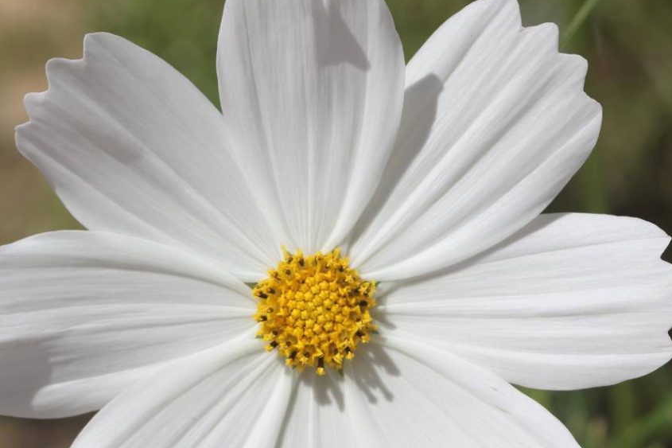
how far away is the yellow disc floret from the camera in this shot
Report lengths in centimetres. 16
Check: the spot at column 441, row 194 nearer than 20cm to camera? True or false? true
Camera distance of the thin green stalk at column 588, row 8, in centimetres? 15
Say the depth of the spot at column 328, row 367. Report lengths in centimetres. 16
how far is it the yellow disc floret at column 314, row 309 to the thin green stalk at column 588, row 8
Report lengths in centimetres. 5
